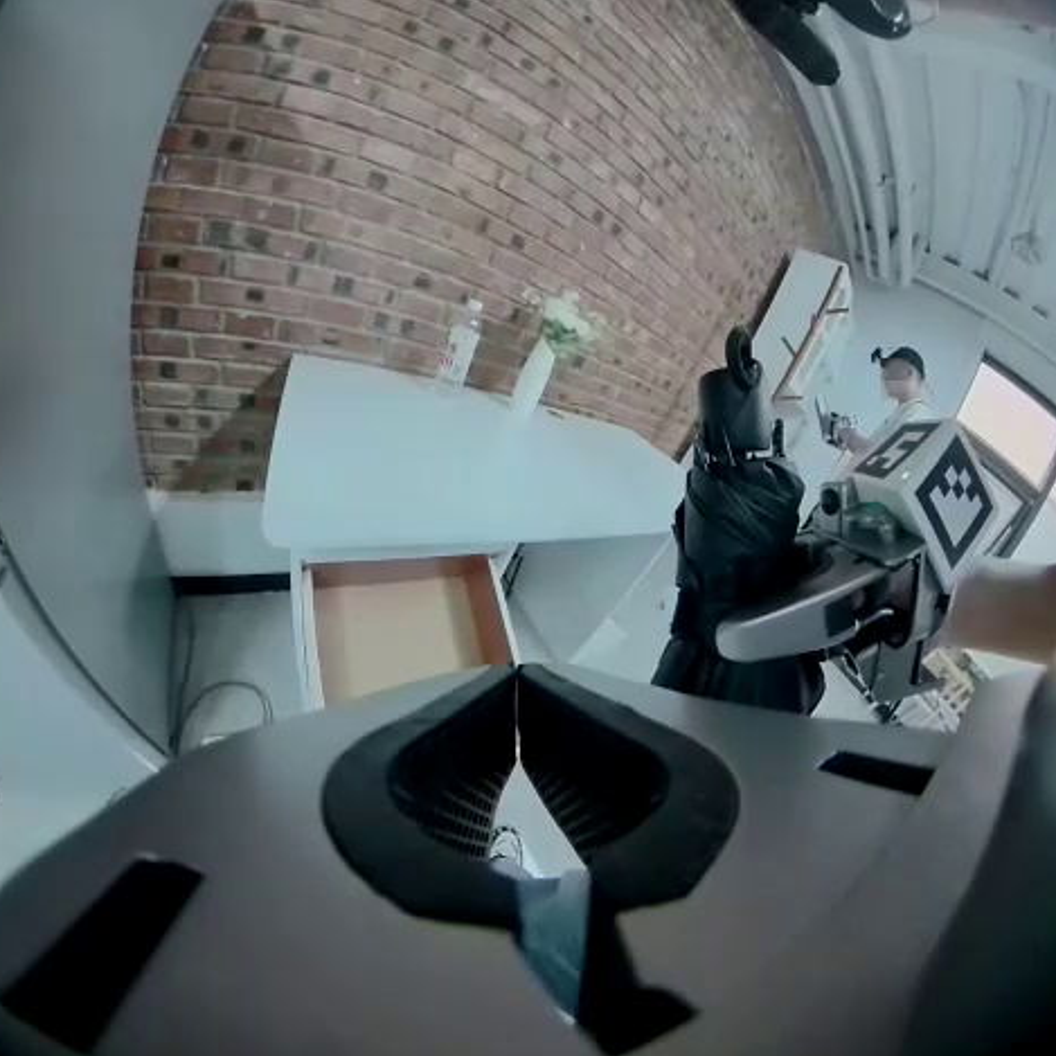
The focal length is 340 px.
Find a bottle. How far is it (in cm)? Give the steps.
Pixel: (464, 341)
Opposite edges: (447, 384), (478, 299)
Apparent span = sqrt((478 - 447)^2 + (384 - 299)^2) = 90 px
Physical span ≈ 19.8 cm
Depth = focal length * physical span / apparent span = 340 * 19.8 / 90 = 74.8 cm
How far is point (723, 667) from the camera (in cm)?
16.0
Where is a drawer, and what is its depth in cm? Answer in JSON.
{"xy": [388, 624], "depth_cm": 50.8}
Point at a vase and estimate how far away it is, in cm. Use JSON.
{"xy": [539, 363], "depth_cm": 81.5}
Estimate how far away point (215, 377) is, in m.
0.583
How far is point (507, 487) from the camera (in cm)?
52.2
